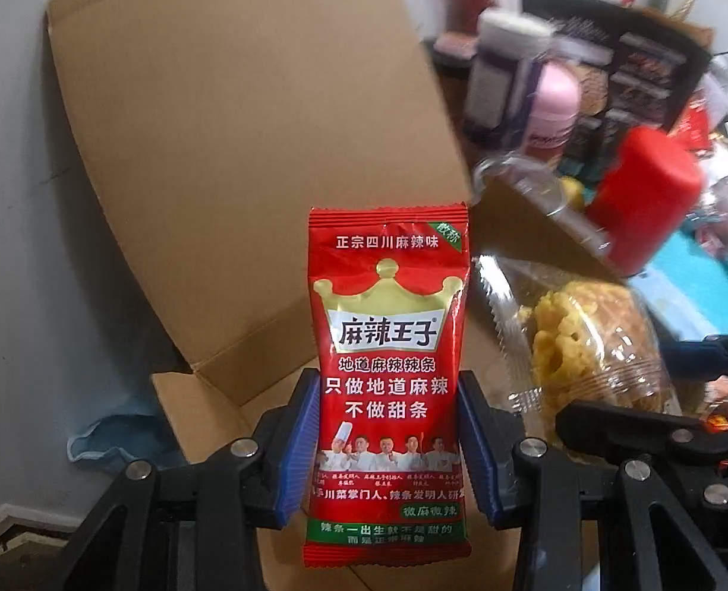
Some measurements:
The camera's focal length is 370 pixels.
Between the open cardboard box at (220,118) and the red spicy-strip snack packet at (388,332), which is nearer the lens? the red spicy-strip snack packet
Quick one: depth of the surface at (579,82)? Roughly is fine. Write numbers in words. thirty centimetres
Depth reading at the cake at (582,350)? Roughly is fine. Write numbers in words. eleven centimetres
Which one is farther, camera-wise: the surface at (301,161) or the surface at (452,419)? the surface at (301,161)
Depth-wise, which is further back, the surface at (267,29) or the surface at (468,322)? the surface at (468,322)
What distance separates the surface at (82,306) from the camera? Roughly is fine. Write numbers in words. twenty-five centimetres
